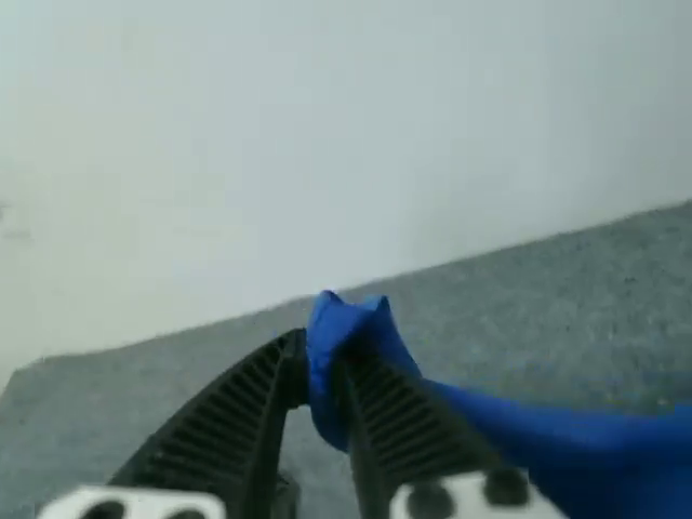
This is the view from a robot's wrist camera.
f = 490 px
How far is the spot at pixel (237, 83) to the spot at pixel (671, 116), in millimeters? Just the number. 442
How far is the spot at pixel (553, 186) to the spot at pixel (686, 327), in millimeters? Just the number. 190
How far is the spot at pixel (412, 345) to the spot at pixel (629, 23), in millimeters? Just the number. 366
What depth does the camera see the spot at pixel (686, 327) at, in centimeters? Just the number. 43.5
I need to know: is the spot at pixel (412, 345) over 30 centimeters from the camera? yes
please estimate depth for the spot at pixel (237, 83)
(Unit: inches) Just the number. 17.6
